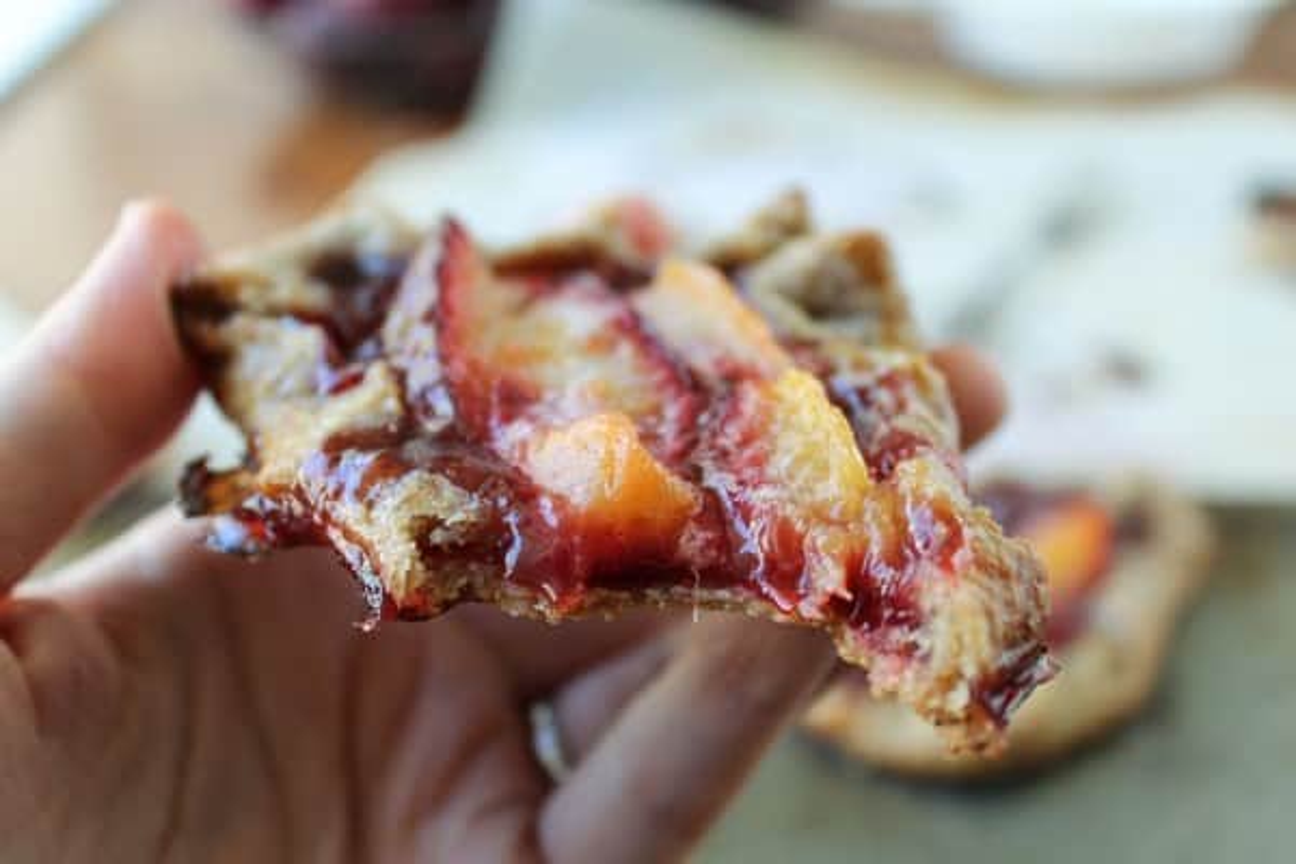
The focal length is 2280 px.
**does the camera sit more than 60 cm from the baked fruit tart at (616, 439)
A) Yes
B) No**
B

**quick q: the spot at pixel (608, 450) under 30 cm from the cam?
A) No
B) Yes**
B

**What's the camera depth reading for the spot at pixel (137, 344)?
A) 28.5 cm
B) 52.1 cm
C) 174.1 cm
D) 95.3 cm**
A

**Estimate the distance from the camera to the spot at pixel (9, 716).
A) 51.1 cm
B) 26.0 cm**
B

